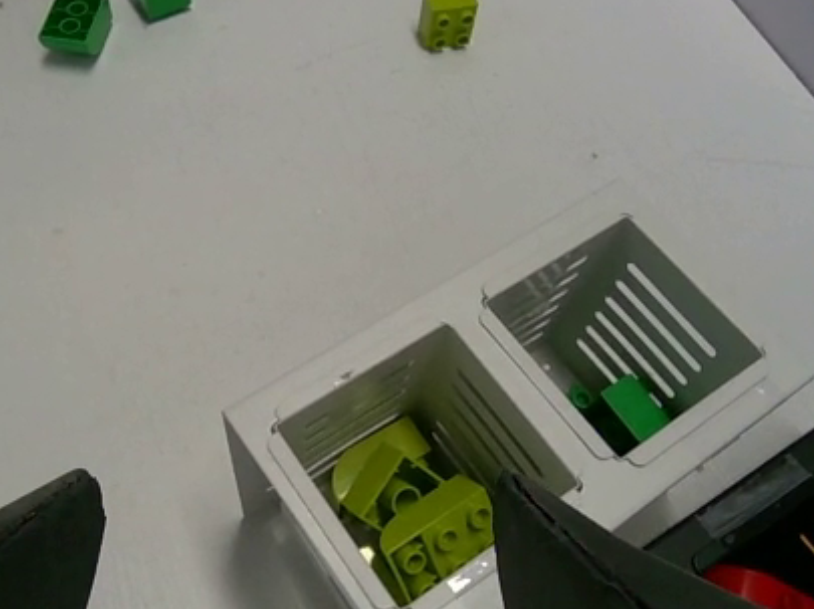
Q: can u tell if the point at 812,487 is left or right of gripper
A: Right.
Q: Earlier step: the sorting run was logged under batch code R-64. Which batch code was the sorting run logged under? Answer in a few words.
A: Batch code R-64
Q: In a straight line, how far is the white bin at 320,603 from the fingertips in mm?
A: Approximately 234 mm.
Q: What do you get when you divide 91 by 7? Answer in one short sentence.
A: Dividing 91 by 7 gives 13.
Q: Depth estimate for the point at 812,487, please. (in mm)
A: Approximately 264 mm.
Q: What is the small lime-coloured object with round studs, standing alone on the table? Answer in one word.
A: Brick
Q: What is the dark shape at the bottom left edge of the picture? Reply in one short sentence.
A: It is a dark finger of the gripper.
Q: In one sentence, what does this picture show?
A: Green and lime-green toy bricks are sorted into two white slotted bins, with a few more bricks left on a pale tabletop.
